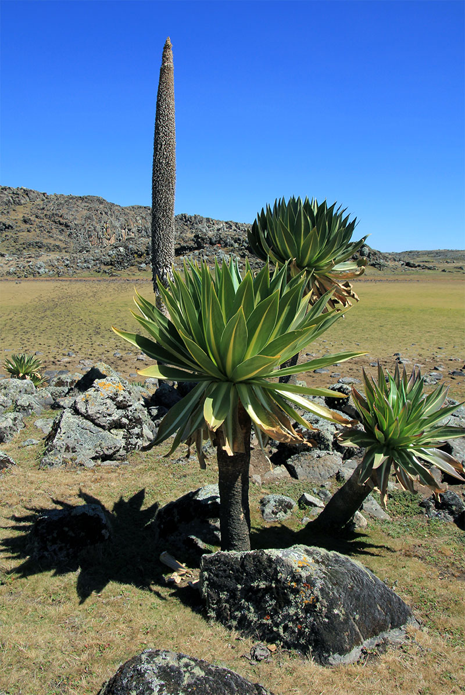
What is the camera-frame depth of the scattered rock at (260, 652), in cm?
347.5
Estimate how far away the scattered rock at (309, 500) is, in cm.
626.6
